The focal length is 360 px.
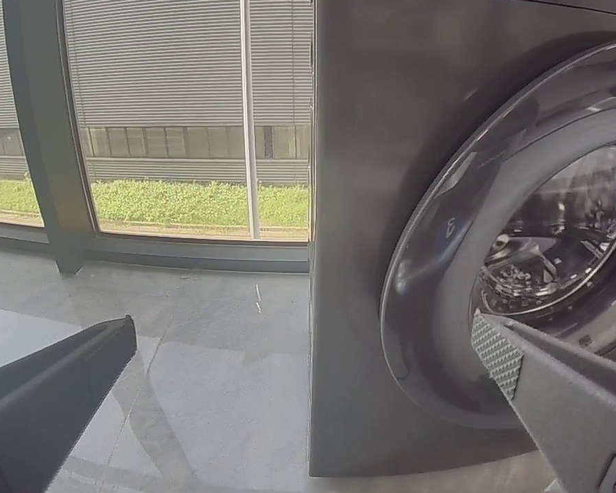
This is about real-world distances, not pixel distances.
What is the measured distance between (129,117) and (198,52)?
0.282 meters

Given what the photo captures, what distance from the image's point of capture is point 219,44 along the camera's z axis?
2.581 feet

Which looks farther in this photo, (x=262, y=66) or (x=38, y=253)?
(x=38, y=253)

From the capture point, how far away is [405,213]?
0.304m

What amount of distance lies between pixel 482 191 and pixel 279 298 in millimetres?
796

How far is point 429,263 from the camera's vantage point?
295mm

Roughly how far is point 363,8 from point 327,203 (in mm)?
156

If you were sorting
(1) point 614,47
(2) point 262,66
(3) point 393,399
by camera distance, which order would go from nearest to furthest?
1. (1) point 614,47
2. (3) point 393,399
3. (2) point 262,66

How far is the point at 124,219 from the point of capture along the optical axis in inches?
43.01

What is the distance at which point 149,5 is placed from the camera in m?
0.723

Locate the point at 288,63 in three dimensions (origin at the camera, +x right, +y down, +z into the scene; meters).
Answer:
(-0.049, -0.451, 0.814)

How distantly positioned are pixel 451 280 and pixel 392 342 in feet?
0.276

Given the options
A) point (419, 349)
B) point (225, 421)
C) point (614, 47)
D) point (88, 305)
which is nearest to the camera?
point (614, 47)

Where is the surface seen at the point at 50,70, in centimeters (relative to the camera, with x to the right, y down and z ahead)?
(-70.7, -43.3, 75.3)

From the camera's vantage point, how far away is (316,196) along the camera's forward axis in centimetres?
29.9

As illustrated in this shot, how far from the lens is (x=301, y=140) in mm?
933

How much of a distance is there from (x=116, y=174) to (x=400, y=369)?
3.209ft

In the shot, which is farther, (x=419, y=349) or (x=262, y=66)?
(x=262, y=66)

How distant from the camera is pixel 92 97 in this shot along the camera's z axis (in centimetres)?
86.1

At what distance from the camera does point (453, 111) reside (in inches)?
9.92

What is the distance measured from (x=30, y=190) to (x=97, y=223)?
278 millimetres

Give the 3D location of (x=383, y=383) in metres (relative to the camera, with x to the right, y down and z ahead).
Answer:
(0.089, 0.167, 0.435)

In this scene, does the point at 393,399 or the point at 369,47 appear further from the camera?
the point at 393,399
